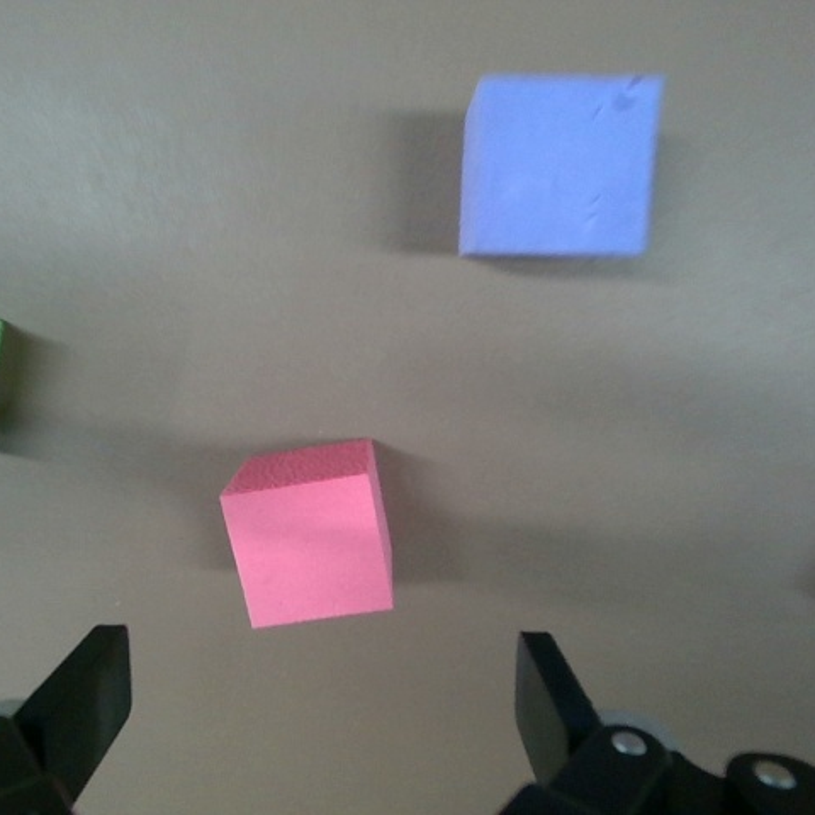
Let's figure out how wide the deeper pink block at pixel (304, 518) is.
(1) 18 millimetres
(2) 41 millimetres
(3) 62 millimetres
(4) 27 millimetres
(3)
Say the depth of the deeper pink block at pixel (304, 518).
(1) 125 millimetres
(2) 265 millimetres
(3) 59 millimetres
(2)
